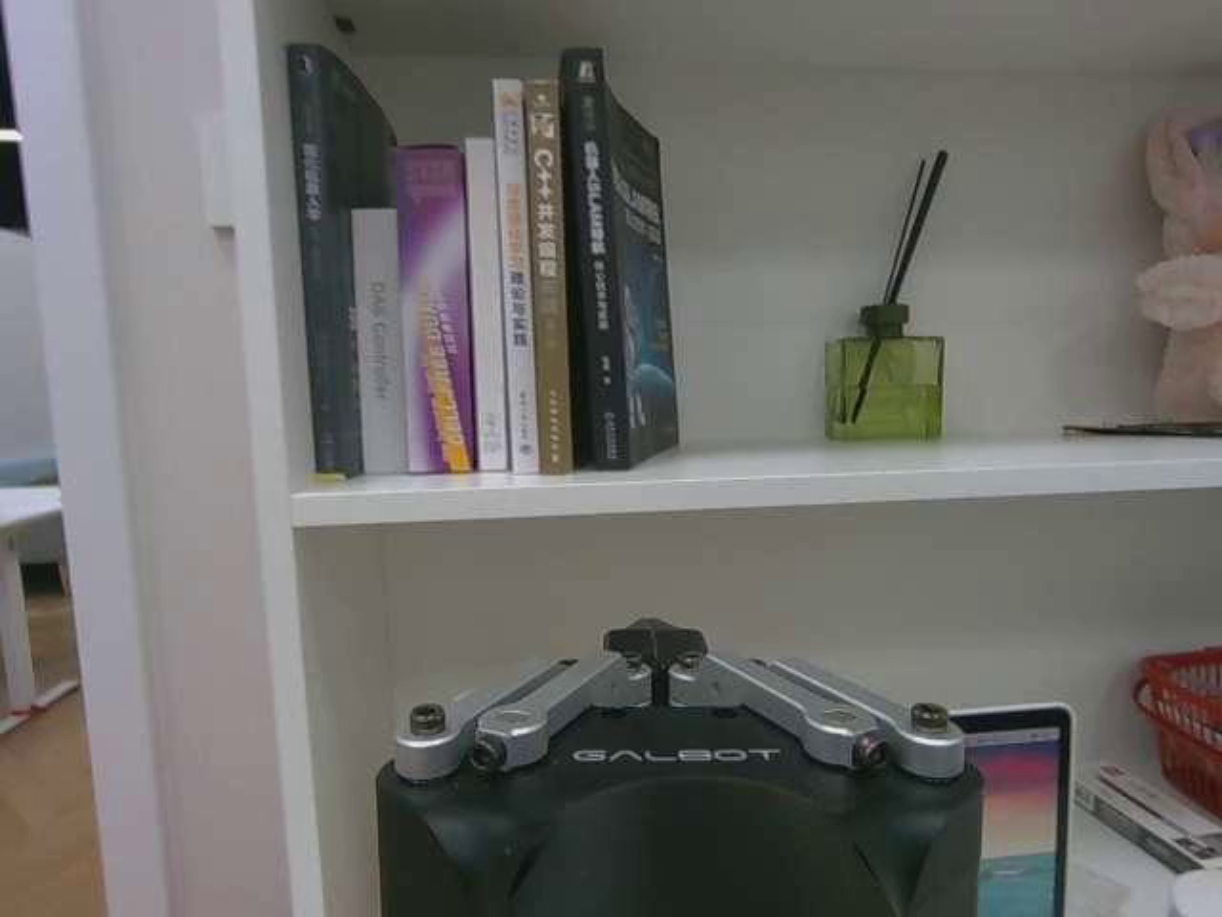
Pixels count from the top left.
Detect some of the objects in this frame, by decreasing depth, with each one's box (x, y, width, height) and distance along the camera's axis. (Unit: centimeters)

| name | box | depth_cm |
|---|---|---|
| white table | [0, 487, 61, 227] | 294.2 |
| green glass reed diffuser | [825, 151, 124, 288] | 64.7 |
| white book | [1075, 762, 147, 111] | 60.4 |
| black book | [561, 50, 117, 418] | 47.4 |
| white book | [351, 208, 56, 266] | 47.1 |
| white book | [466, 138, 44, 334] | 46.3 |
| black book | [288, 44, 107, 432] | 45.9 |
| purple book | [395, 145, 80, 327] | 45.8 |
| white book | [493, 78, 47, 396] | 44.1 |
| brown book | [525, 80, 48, 394] | 43.9 |
| tablet | [953, 705, 120, 212] | 41.8 |

